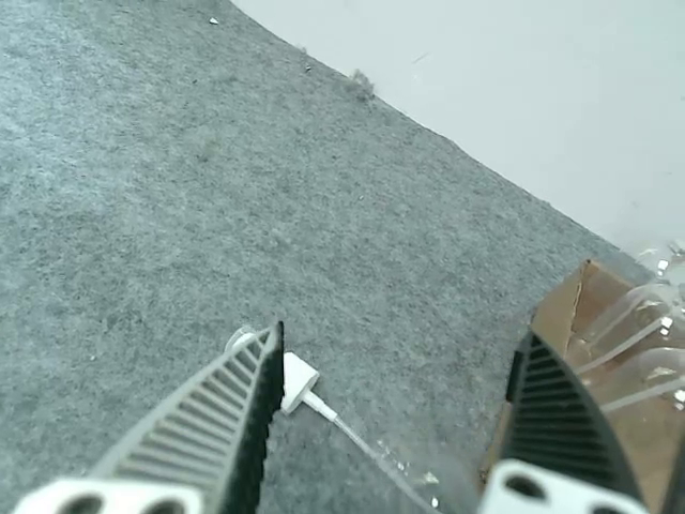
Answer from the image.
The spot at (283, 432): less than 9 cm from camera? no
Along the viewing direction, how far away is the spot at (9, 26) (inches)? Its depth is about 11.3 in.
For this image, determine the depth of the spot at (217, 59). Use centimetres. I'd estimate 32.7 cm.
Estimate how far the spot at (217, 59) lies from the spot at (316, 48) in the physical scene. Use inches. My estimate is 5.5 in.
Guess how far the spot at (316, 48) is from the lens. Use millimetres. 441 mm or so.
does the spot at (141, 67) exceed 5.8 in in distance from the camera yes
